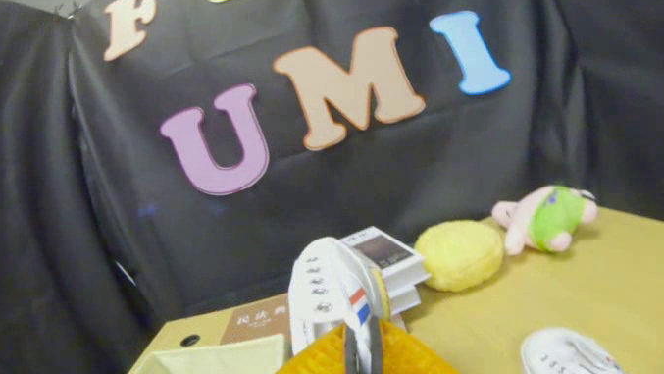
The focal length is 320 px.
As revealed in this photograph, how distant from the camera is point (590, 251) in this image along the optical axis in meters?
0.405

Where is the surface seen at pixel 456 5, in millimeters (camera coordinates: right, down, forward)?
(384, -685, 833)

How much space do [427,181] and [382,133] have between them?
0.205 m

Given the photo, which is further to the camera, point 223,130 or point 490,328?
point 223,130

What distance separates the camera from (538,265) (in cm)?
45.2

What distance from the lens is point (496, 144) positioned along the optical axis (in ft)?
2.870

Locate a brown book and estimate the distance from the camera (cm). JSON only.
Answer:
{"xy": [255, 321], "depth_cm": 60.0}

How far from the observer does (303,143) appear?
2.863 feet

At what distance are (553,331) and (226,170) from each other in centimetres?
84.3

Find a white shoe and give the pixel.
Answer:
(331, 291)

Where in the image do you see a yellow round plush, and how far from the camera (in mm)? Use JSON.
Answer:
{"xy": [457, 254], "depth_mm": 492}

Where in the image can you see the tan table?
[663, 293]

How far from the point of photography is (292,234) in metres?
0.898

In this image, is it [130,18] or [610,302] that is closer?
[610,302]

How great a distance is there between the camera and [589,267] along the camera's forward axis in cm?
37.2

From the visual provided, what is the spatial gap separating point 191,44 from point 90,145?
462mm

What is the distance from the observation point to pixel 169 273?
0.859 metres

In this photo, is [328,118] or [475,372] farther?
[328,118]

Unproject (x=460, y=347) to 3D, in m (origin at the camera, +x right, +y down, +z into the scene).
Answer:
(0.168, 0.247, 0.358)

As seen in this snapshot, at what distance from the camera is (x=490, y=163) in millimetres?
881

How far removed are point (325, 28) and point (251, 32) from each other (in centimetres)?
21.5
